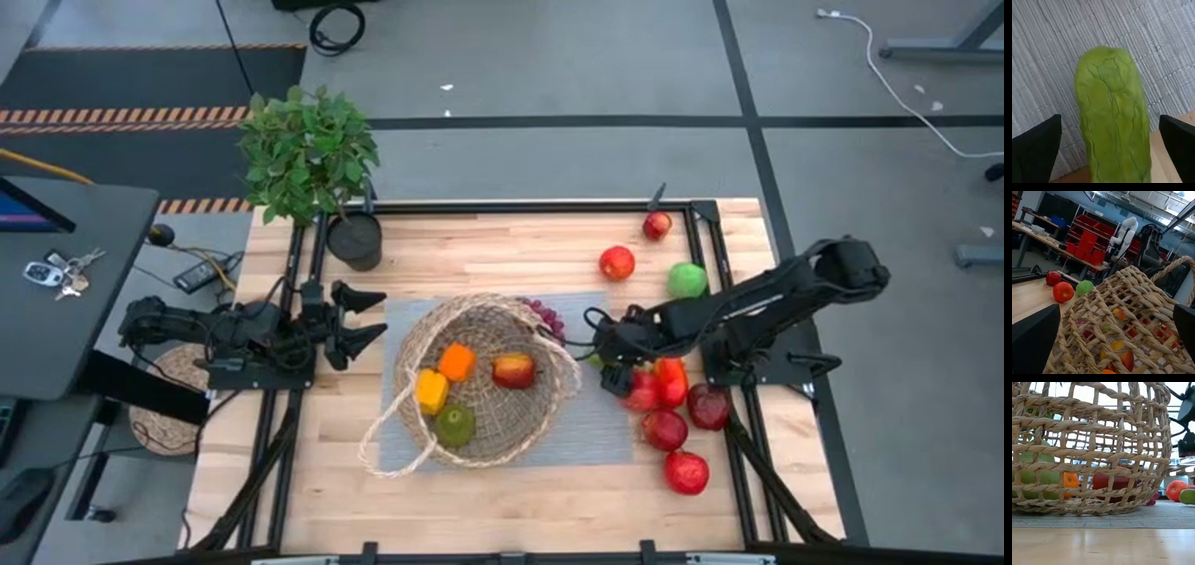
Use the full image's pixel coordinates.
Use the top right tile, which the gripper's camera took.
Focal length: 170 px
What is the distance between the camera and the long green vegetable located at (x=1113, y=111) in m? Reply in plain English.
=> Its depth is about 0.09 meters.
